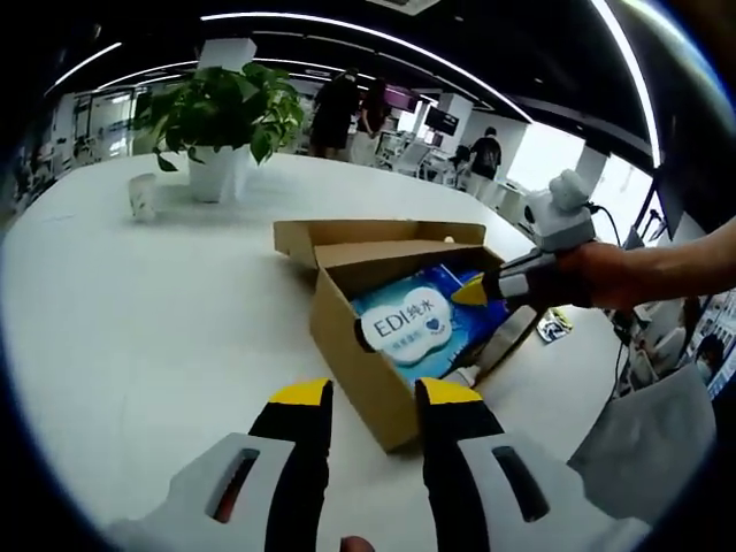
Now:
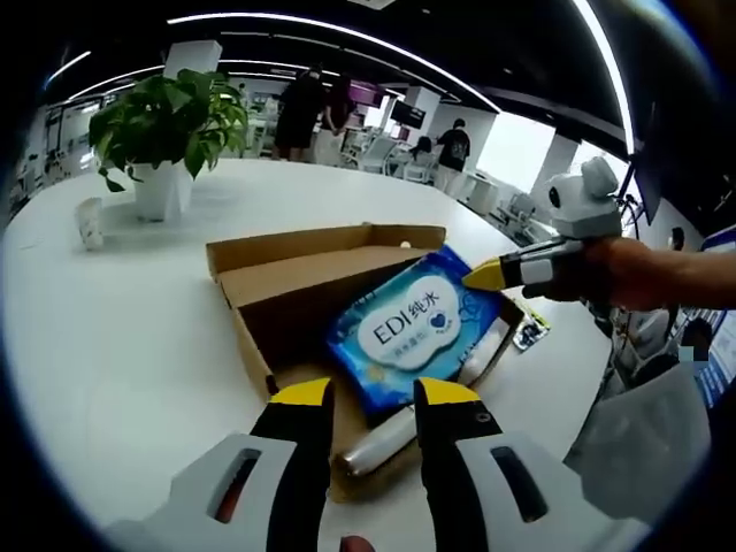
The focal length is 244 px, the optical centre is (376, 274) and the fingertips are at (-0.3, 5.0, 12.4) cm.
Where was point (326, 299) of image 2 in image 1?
[385, 273]
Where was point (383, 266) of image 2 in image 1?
[434, 251]
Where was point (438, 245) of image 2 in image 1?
[479, 241]
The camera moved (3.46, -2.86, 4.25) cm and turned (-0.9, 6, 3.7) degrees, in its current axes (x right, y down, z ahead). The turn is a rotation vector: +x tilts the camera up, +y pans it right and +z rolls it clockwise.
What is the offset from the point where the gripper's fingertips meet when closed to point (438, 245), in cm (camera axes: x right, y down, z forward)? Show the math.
Same point in image 1: (479, 241)
Lens distortion: too large to triangulate
Depth by eye ≈ 35.8 cm
Right of the camera ≈ 9.3 cm
Down from the camera ≈ -4.4 cm
From the fingertips = (right, down, depth) - fingertips = (9.3, -4.4, 35.8) - (-0.3, 5.0, 12.4) = (9.6, -9.4, 23.4) cm
Between the fingers? no
